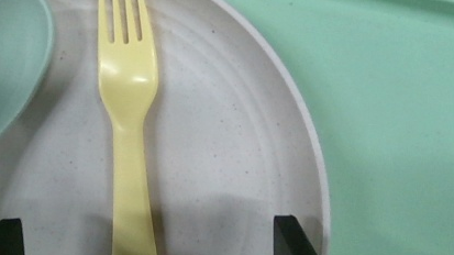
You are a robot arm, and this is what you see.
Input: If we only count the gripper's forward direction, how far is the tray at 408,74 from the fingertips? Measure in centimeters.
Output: 1.8 cm
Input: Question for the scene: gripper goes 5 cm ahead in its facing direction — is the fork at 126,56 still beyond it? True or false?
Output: false
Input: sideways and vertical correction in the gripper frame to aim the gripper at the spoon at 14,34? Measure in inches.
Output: left by 2.2 in / up by 2.9 in
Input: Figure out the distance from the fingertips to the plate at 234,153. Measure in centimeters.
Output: 4.4 cm
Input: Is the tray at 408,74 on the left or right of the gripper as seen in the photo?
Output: right
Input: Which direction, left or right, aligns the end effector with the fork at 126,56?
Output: left
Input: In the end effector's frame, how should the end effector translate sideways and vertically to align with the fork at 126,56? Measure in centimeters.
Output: left by 1.0 cm / up by 6.3 cm
